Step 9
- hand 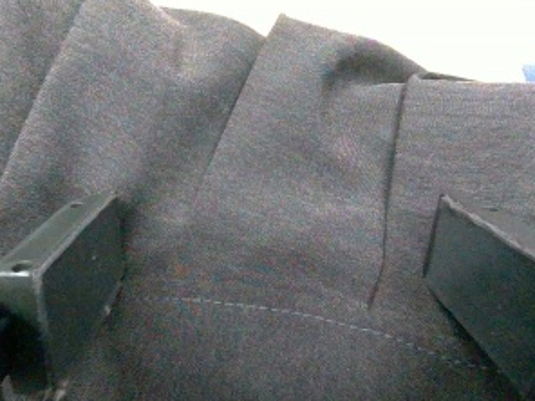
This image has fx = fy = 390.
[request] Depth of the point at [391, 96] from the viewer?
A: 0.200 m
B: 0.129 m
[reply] B
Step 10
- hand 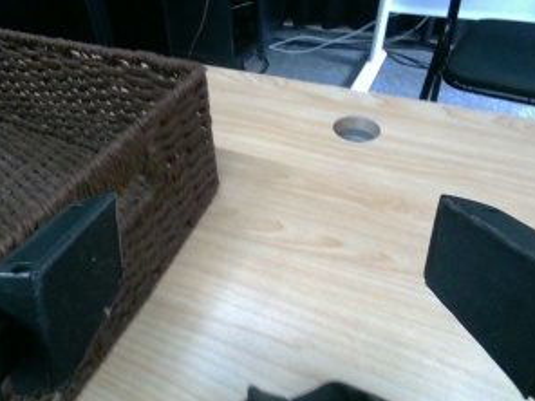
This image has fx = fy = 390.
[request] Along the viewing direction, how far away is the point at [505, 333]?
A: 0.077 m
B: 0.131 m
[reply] A
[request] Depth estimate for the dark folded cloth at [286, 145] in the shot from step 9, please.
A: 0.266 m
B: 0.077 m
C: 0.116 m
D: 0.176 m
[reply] C
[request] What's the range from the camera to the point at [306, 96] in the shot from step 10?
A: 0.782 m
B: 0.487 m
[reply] B
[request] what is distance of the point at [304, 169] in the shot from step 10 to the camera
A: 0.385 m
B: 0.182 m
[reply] A
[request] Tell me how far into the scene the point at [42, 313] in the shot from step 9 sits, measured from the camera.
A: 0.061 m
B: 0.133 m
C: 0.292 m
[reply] A
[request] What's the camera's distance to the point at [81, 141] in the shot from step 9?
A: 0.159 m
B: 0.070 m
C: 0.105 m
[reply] C
